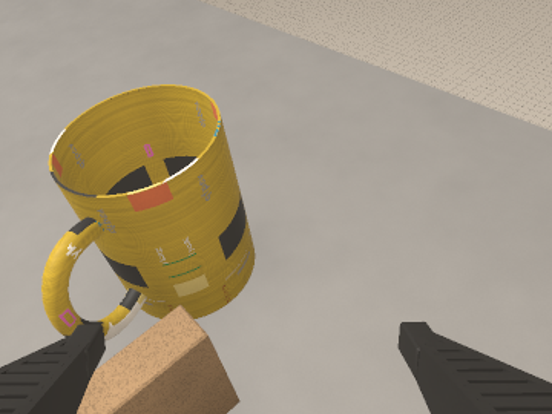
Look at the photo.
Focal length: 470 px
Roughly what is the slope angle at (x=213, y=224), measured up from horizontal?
90°
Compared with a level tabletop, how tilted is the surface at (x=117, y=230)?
90°
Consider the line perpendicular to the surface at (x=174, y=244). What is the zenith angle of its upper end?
90°
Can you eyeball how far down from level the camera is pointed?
46°
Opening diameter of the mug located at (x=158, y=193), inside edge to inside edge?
7.4 cm
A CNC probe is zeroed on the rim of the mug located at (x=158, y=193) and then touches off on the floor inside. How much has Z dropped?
9.0 cm
